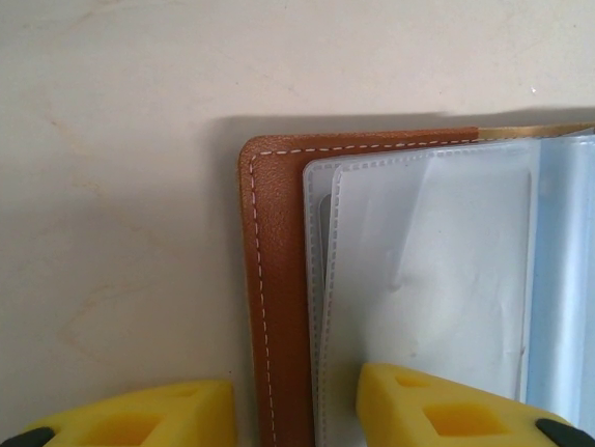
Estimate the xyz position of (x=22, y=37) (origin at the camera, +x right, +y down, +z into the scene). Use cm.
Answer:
(-4.5, -3.1, 6.6)

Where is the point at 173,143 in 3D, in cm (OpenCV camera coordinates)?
(-2.3, -1.5, 7.5)

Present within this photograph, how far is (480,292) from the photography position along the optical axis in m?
0.099

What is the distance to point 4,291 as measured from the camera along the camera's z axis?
6.8 cm

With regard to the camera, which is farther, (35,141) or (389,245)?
(389,245)

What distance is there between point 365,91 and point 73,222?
0.208ft

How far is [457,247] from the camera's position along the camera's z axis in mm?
95

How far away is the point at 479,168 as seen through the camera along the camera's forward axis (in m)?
0.094

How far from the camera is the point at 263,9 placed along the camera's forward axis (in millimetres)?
79

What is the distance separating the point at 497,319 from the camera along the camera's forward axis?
3.98 inches

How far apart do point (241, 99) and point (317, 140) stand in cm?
1.7

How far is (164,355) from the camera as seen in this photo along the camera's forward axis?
7.9cm

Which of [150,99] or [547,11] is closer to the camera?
[150,99]

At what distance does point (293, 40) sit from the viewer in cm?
8.1

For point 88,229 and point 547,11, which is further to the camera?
point 547,11

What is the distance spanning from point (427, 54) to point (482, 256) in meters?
0.048

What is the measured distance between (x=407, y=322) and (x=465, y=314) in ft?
0.054

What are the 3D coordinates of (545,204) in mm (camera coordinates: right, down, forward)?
(62, -5, 102)

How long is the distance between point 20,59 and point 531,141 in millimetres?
107

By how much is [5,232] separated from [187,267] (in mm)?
31

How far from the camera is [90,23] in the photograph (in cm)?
6.9
